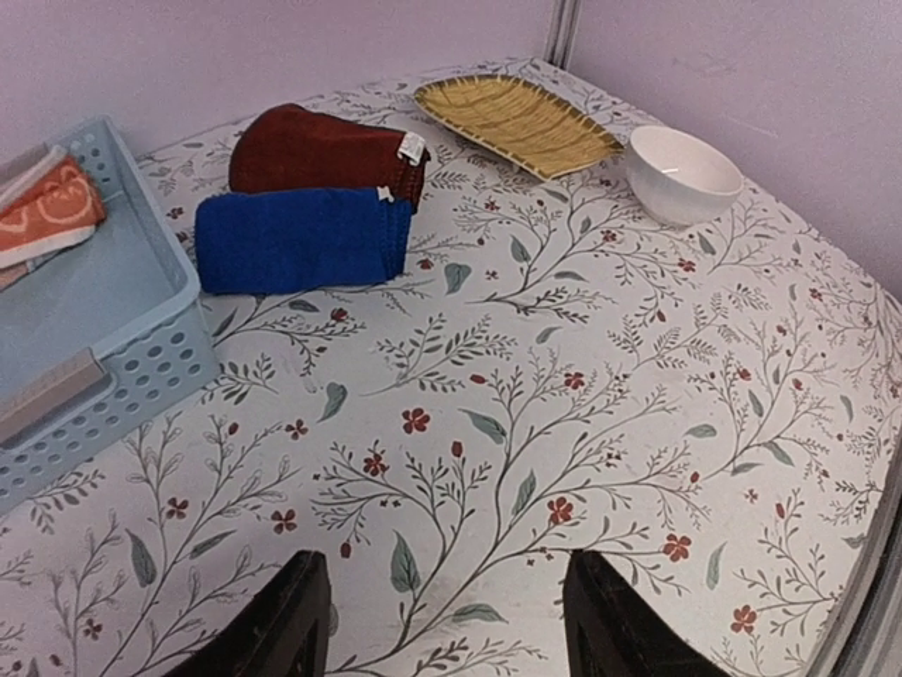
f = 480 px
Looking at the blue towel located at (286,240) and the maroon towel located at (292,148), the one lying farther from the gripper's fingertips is the maroon towel.
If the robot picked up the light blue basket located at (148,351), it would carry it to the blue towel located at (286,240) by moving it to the right in the frame.
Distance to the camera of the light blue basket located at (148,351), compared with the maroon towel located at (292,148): closer.
